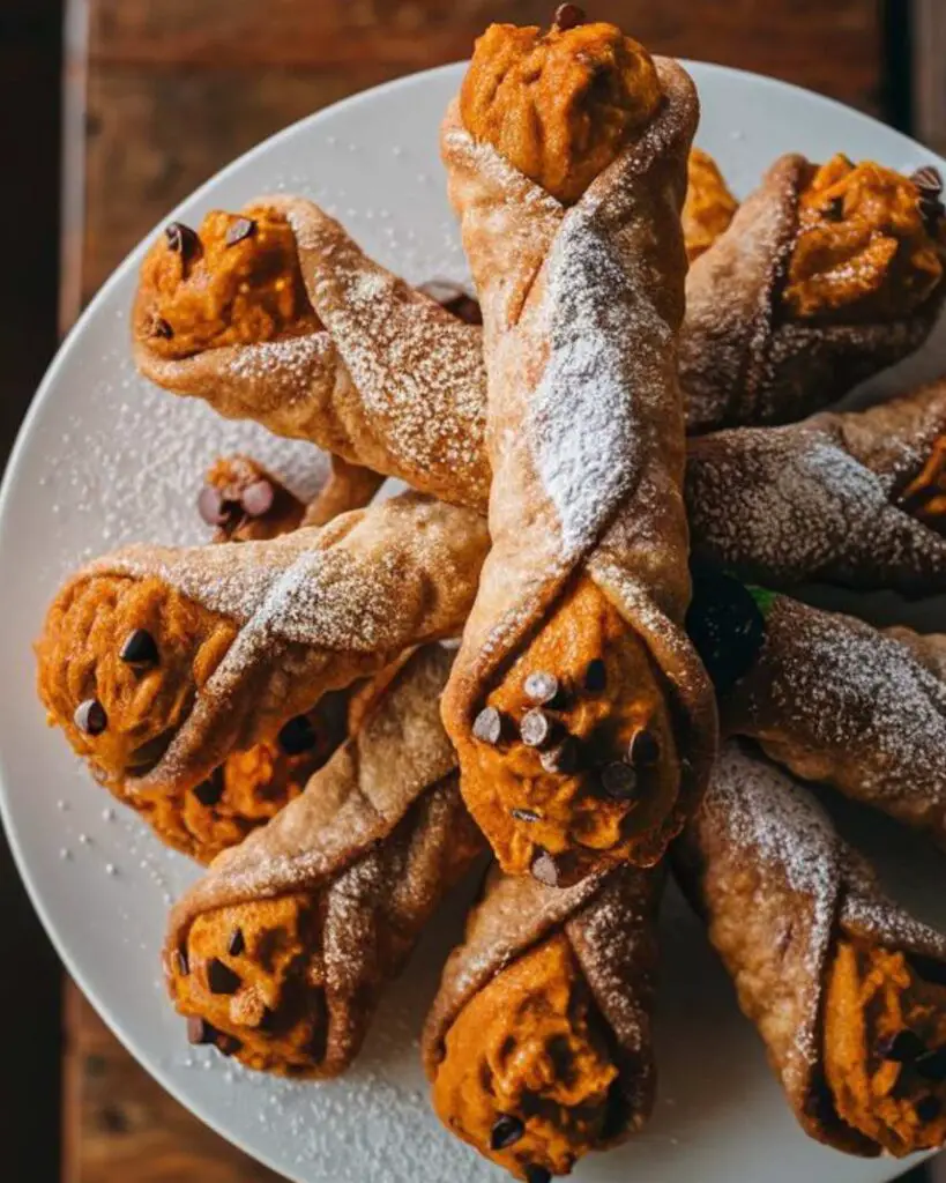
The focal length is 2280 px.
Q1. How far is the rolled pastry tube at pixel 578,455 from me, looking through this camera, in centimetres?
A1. 36.4 centimetres

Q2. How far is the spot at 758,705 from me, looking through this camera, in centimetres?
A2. 40.3 centimetres

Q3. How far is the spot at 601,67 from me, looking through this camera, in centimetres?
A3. 37.6 centimetres

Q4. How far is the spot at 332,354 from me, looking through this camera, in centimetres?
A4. 41.2 centimetres

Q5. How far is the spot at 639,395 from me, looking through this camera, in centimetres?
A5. 36.9 centimetres

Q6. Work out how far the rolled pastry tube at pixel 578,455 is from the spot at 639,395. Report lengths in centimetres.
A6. 1.5 centimetres

